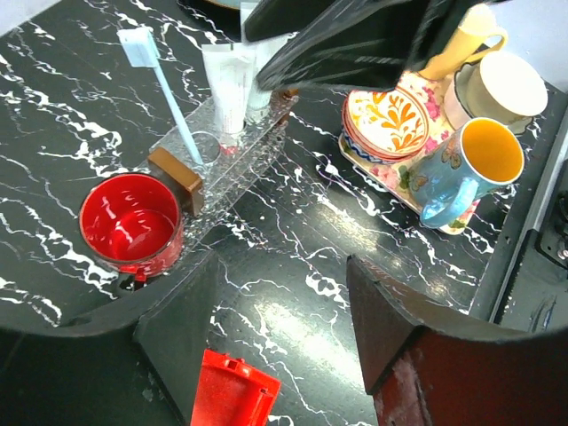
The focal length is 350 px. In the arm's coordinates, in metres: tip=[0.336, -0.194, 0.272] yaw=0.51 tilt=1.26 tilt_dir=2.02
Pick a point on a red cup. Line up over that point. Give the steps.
Red cup: pixel (130, 213)
Spot straight below the gripper: (236, 321)
Error right in the picture ≈ -0.126 m
Error up in the picture ≈ 0.107 m
Picture right, in the arm's axes = (cos(yaw), sin(yaw)) = (cos(0.51), sin(0.51)) = (0.873, 0.488)
Picture up, in the arm's axes = (-sin(yaw), cos(yaw)) = (-0.488, 0.873)
Move = error right · picture right + error up · picture up = -0.126 · (0.873, 0.488) + 0.107 · (-0.488, 0.873) = (-0.162, 0.032) m
Target = tip + move = (0.336, -0.194) + (-0.162, 0.032) = (0.174, -0.162) m
Distance to move = √((-0.162)² + 0.032²) = 0.165 m
Already lined up (within 0.02 m)? 0.165 ≥ 0.02, so no
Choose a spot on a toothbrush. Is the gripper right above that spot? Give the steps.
Toothbrush: pixel (137, 40)
Spot straight below the gripper: (236, 321)
Error right in the picture ≈ -0.102 m
Error up in the picture ≈ 0.182 m
Picture right, in the arm's axes = (cos(yaw), sin(yaw)) = (cos(0.51), sin(0.51)) = (0.873, 0.488)
Picture up, in the arm's axes = (-sin(yaw), cos(yaw)) = (-0.488, 0.873)
Move = error right · picture right + error up · picture up = -0.102 · (0.873, 0.488) + 0.182 · (-0.488, 0.873) = (-0.178, 0.109) m
Target = tip + move = (0.336, -0.194) + (-0.178, 0.109) = (0.158, -0.085) m
Distance to move = √((-0.178)² + 0.109²) = 0.209 m
Lined up (within 0.02 m)? 0.209 ≥ 0.02, so no
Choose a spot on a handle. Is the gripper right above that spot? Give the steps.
Handle: pixel (435, 216)
Spot straight below the gripper: (236, 321)
Error right in the picture ≈ 0.223 m
Error up in the picture ≈ 0.120 m
Picture right, in the arm's axes = (cos(yaw), sin(yaw)) = (cos(0.51), sin(0.51)) = (0.873, 0.488)
Picture up, in the arm's axes = (-sin(yaw), cos(yaw)) = (-0.488, 0.873)
Move = error right · picture right + error up · picture up = 0.223 · (0.873, 0.488) + 0.120 · (-0.488, 0.873) = (0.136, 0.214) m
Target = tip + move = (0.336, -0.194) + (0.136, 0.214) = (0.472, 0.020) m
Distance to move = √(0.136² + 0.214²) = 0.254 m
Lined up (within 0.02 m)? 0.254 ≥ 0.02, so no
